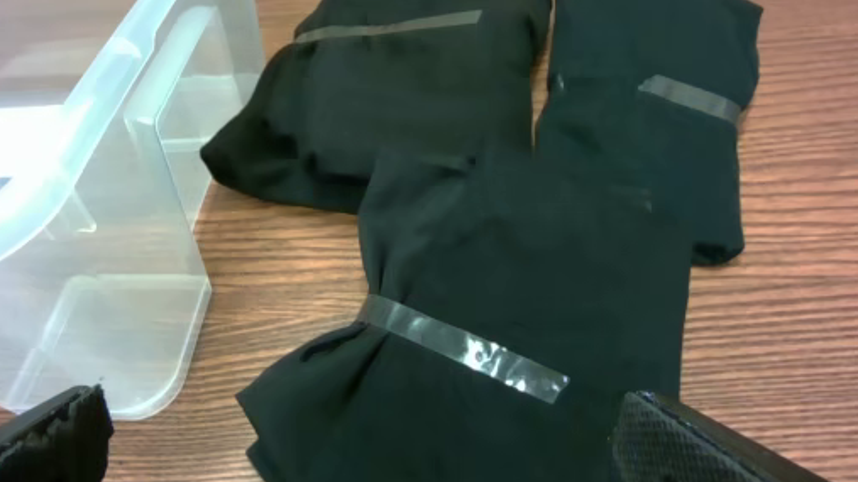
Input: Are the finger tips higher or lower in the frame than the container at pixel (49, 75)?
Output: lower
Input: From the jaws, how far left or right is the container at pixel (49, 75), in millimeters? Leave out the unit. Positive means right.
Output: -236
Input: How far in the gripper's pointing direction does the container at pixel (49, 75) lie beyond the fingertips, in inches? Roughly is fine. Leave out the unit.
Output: 13
